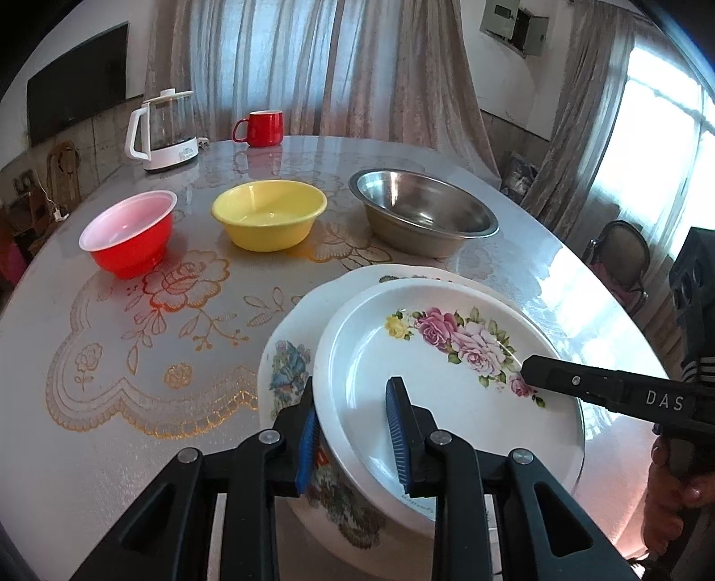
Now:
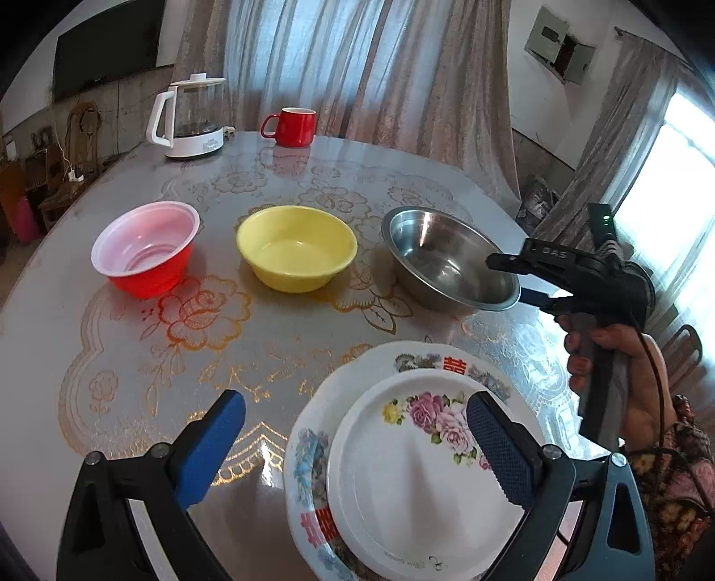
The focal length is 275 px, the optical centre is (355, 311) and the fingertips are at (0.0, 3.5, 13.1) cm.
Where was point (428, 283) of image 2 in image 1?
[402, 219]
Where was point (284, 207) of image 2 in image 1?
[256, 182]
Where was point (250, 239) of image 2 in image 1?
[225, 210]
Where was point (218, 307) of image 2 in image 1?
[198, 273]
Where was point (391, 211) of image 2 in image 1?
[358, 173]
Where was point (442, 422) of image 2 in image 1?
[458, 342]
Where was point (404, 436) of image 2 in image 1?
[415, 353]
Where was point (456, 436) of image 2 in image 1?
[477, 358]
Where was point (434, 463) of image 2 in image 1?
[457, 384]
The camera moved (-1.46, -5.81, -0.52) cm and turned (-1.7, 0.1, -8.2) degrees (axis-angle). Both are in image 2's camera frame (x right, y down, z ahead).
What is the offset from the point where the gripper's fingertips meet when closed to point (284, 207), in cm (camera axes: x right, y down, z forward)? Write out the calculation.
Same point in image 1: (256, 182)
Lens distortion: too large to triangulate
Depth ≈ 27.5 cm
Right of the camera ≈ -7.7 cm
Down from the camera ≈ -11.2 cm
From the fingertips = (right, down, depth) − fingertips = (-7.7, -11.2, 27.5) − (0.0, 3.5, 13.1) = (-7.7, -14.7, 14.4) cm
Between the fingers? no
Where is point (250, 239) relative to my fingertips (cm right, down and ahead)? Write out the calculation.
Same point in image 1: (225, 210)
Lens distortion: too large to triangulate
Depth ≈ 24.7 cm
Right of the camera ≈ -10.3 cm
Down from the camera ≈ -7.0 cm
From the fingertips = (right, down, depth) − fingertips = (-10.3, -7.0, 24.7) − (0.0, 3.5, 13.1) = (-10.3, -10.5, 11.6) cm
Between the fingers? no
